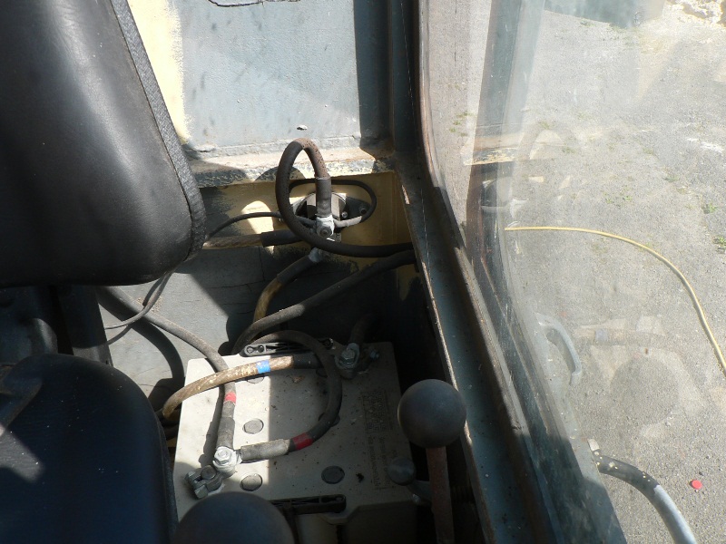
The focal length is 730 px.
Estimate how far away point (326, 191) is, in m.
0.834
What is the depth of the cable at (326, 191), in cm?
86.5
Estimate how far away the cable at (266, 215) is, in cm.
88.2
